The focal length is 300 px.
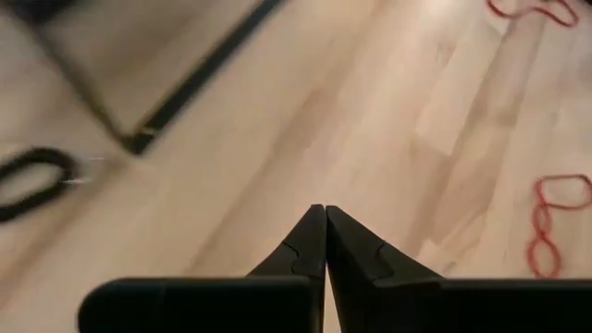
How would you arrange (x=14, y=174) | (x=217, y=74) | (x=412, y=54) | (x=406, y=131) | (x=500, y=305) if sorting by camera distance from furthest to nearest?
(x=412, y=54) > (x=406, y=131) > (x=217, y=74) > (x=14, y=174) > (x=500, y=305)

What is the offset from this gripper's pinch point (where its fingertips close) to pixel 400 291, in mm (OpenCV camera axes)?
(5, -1, -65)

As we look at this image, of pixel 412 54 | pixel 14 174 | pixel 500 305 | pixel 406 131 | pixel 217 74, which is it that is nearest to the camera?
pixel 500 305

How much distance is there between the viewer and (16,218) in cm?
17.0

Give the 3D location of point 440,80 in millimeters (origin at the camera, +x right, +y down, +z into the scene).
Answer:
(139, -86, 291)

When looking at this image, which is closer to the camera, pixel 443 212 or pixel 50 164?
pixel 50 164

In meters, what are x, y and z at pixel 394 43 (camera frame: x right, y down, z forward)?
(0.093, -0.122, 0.289)

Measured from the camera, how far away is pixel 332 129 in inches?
9.58

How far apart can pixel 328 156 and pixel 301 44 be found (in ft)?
0.340

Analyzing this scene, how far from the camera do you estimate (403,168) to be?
250mm

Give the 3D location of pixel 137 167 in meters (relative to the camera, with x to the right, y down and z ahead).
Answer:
(-0.106, -0.001, 0.196)

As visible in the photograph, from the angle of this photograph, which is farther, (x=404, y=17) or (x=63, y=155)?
(x=404, y=17)

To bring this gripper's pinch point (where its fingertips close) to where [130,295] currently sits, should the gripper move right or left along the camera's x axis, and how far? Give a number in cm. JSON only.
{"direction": "left", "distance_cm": 3.0}

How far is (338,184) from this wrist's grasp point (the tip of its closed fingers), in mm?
122

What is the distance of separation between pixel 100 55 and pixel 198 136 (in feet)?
0.297

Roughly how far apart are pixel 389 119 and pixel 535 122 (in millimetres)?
174

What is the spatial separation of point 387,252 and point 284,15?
25.2cm

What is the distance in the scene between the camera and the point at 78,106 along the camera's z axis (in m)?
0.197

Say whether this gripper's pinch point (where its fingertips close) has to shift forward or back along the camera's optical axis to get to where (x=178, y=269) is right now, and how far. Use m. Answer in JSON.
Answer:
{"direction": "forward", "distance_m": 0.075}

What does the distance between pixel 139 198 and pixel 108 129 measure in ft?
0.171

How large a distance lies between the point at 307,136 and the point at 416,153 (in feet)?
0.323

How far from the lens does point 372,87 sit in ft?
0.874

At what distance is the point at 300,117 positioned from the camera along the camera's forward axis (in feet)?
0.783

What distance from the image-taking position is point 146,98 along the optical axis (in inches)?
8.31

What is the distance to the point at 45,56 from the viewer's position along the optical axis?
0.660 feet

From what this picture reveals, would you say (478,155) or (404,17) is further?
(404,17)

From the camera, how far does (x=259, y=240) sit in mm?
203
